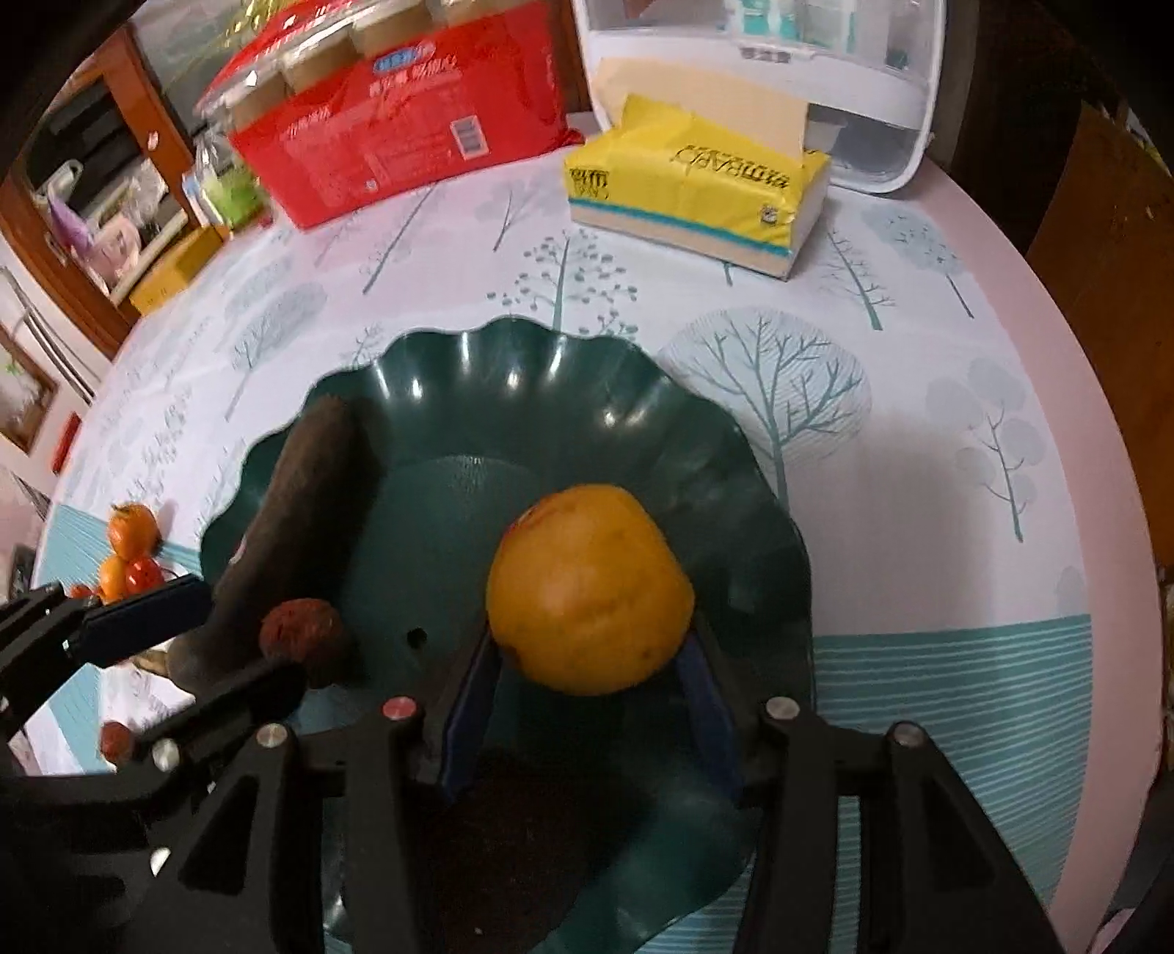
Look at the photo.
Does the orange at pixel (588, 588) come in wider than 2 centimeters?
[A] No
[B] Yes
B
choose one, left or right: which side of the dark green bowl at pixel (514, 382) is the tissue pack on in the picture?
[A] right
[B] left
A
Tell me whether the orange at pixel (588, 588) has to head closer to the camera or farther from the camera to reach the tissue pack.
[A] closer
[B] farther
B
